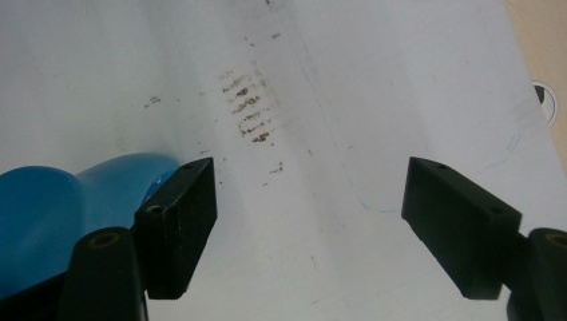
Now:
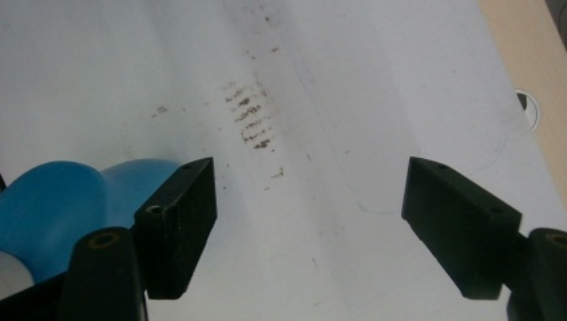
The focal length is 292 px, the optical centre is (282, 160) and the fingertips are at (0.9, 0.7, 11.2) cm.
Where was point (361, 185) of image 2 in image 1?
[364, 181]
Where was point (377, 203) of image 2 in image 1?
[380, 201]
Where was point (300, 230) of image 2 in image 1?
[299, 227]
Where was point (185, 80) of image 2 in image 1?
[179, 69]
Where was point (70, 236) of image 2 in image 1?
[46, 245]
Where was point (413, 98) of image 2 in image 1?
[423, 90]
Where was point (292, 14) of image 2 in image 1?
out of view
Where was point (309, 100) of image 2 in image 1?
[311, 92]
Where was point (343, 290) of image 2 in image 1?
[341, 289]
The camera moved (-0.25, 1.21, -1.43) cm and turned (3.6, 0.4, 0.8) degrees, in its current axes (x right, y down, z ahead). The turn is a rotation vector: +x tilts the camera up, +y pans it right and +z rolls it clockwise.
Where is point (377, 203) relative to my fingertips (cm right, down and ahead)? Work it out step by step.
In image 1: (380, 201)
Lens distortion: small
Without the rotation = (380, 201) rotated by (-3.6, -0.4, -0.8) degrees = (379, 218)
Disparity in y = 218 - 203 = 15 px
Pixels from centre = 218 - 160 = 58 px
Depth = (focal length * move down - pixels from centre * move ahead) / disparity = (292 * 1.21 - 58 * (-1.43)) / 15 = (353.32 - (-82.94)) / 15 = 436.26 / 15 = 29.1 cm
Right of the camera = (x - centre x) * depth / focal length = (377 - 282) * 29.1 / 292 = 9.5 cm
Down from the camera = (y - centre y) * depth / focal length = (203 - 160) * 29.1 / 292 = 4.3 cm
Offset = (right, down, depth) - fingertips = (9.5, 4.3, 29.1) - (0.9, 0.7, 11.2) = (8.6, 3.6, 17.9) cm
Would the fingertips close on that exact spot? no
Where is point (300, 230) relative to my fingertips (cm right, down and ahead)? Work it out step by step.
In image 1: (299, 227)
Lens distortion: small
Without the rotation = (299, 227) rotated by (-3.6, -0.4, -0.8) degrees = (298, 246)
Disparity in y = 246 - 230 = 16 px
Pixels from centre = 246 - 160 = 86 px
Depth = (focal length * move down - pixels from centre * move ahead) / disparity = (292 * 1.21 - 86 * (-1.43)) / 16 = (353.32 - (-122.98)) / 16 = 476.3 / 16 = 29.8 cm
Right of the camera = (x - centre x) * depth / focal length = (300 - 282) * 29.8 / 292 = 1.8 cm
Down from the camera = (y - centre y) * depth / focal length = (230 - 160) * 29.8 / 292 = 7.1 cm
Offset = (right, down, depth) - fingertips = (1.8, 7.1, 29.8) - (0.9, 0.7, 11.2) = (0.9, 6.4, 18.6) cm
Would the fingertips close on that exact spot? no
